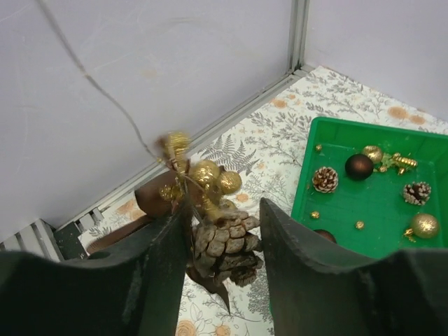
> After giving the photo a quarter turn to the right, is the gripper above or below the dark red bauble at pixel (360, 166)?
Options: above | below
above
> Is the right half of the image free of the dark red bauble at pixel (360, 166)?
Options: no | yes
no
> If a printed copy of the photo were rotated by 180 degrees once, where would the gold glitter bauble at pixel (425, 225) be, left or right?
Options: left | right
left
